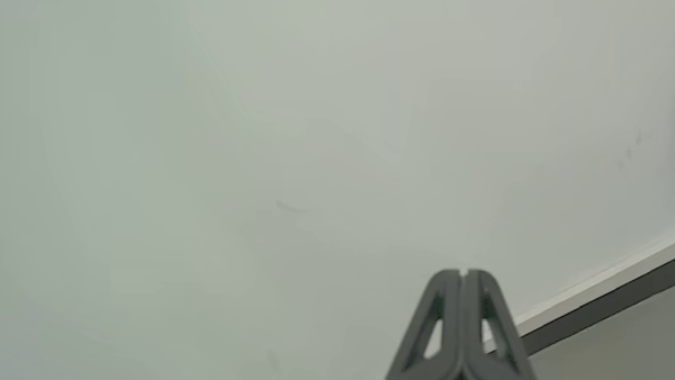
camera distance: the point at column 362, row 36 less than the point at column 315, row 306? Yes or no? Yes
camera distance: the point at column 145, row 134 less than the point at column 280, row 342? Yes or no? Yes
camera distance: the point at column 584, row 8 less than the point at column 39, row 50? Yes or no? Yes
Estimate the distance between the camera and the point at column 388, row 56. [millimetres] 573 mm
